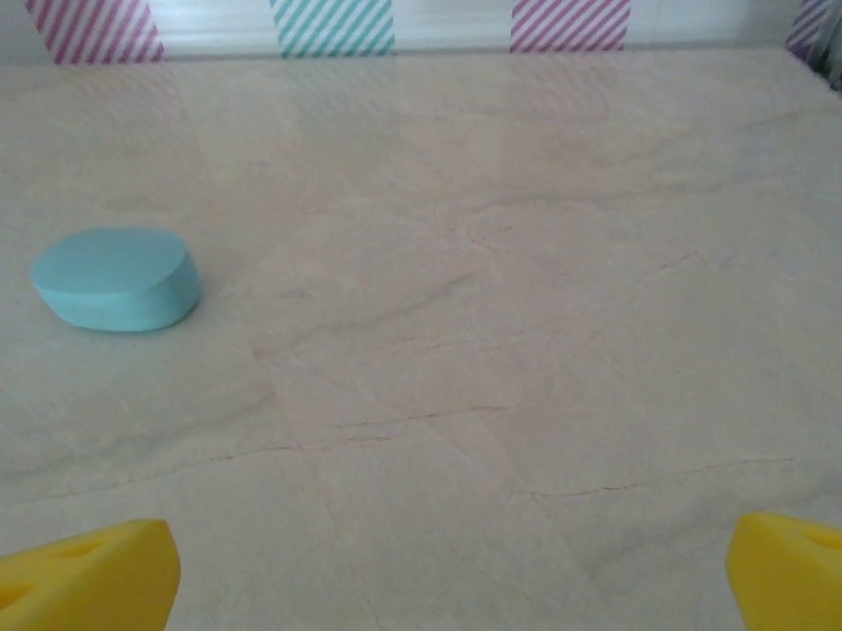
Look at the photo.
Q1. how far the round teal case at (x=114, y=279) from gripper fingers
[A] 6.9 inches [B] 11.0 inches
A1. A

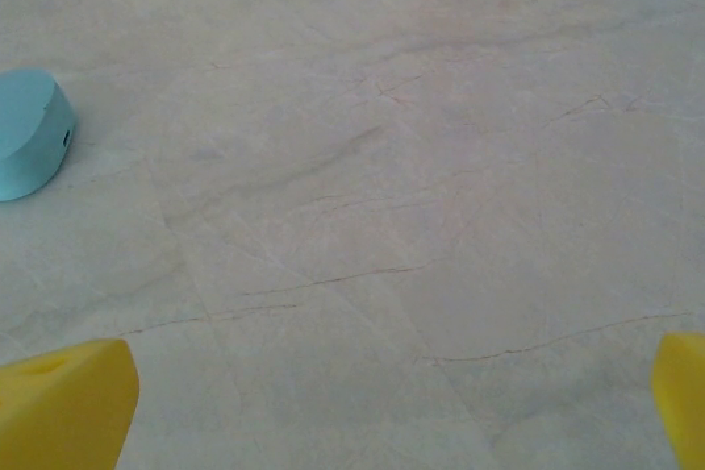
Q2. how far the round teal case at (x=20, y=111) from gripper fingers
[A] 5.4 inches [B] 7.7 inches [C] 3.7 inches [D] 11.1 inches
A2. B

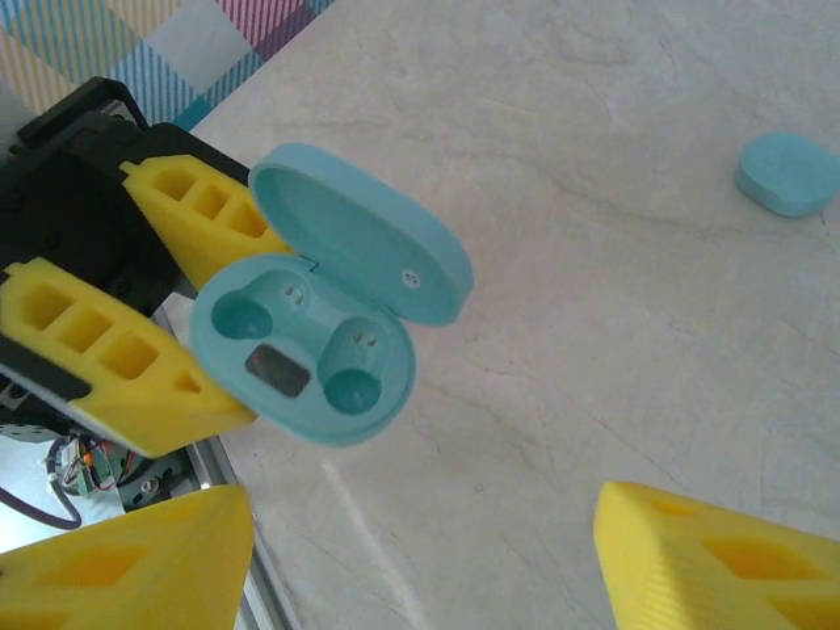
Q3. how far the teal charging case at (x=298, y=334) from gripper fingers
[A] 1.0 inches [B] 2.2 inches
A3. B

